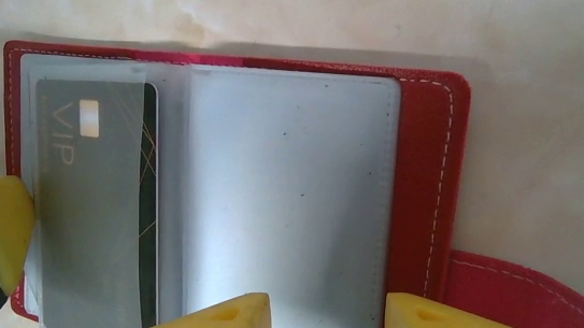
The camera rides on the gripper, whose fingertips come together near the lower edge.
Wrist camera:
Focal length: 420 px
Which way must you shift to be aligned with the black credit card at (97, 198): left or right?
left
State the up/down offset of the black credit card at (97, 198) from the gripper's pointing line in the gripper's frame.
0.3 centimetres up
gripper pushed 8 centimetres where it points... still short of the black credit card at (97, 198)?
no
